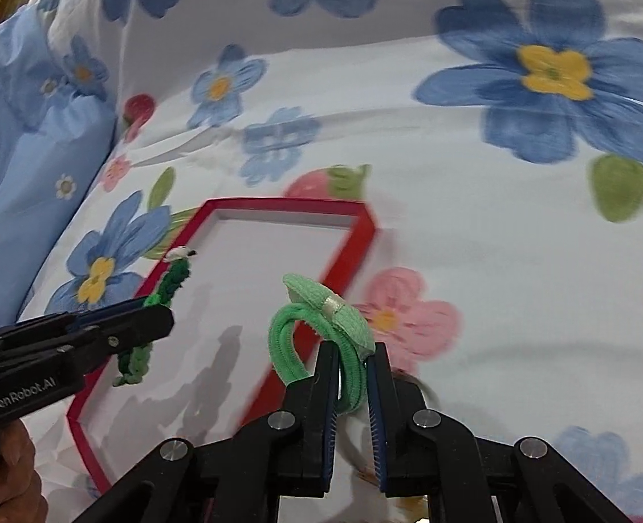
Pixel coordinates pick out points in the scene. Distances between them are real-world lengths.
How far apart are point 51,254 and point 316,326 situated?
0.65 meters

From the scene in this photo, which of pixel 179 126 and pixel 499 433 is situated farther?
pixel 179 126

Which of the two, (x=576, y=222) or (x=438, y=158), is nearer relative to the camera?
(x=576, y=222)

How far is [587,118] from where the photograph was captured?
21.7 centimetres

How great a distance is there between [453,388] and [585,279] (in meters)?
0.10

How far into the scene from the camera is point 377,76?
1.139 feet

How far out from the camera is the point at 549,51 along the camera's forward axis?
25.4cm

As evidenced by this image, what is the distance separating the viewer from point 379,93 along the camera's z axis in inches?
13.24

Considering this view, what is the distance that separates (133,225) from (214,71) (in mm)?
255

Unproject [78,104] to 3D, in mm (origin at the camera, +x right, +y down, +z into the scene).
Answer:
(-533, -335, 568)

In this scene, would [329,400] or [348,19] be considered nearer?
[329,400]

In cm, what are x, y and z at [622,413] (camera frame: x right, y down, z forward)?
(14.7, 7.6, 11.3)

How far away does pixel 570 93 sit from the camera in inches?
9.46

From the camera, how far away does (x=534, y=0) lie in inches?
9.63

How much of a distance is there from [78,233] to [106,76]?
32.0cm

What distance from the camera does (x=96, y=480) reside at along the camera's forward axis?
0.20m

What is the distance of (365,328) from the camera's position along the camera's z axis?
12.3 centimetres
